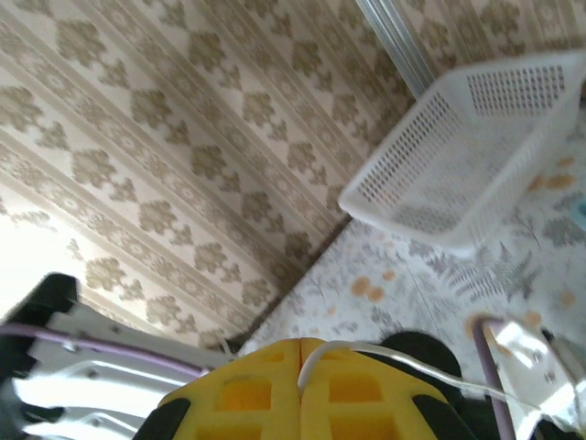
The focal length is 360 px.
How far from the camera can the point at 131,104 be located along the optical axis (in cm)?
60.2

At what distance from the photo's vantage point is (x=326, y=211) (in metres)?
0.815

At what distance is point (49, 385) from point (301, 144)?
607 mm

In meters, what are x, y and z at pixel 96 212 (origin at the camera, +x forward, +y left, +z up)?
(0.623, 0.349, 0.013)

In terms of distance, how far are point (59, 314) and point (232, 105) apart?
1.654ft

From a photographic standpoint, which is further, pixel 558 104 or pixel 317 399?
pixel 558 104

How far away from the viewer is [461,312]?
18.62 inches

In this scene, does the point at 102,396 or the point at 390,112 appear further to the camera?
the point at 390,112

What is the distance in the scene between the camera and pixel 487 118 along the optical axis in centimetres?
66.0

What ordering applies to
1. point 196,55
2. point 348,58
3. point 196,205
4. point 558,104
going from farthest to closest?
point 348,58
point 196,205
point 196,55
point 558,104

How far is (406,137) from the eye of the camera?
0.666 m

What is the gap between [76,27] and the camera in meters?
0.544

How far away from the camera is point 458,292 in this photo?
49.3 centimetres

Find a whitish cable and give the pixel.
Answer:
(366, 348)

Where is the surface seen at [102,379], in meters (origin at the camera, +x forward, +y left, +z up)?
(0.243, 0.133, -0.109)

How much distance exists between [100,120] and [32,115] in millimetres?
93

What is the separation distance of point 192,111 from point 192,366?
48.8 cm

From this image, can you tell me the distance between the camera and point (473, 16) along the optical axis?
1.995ft
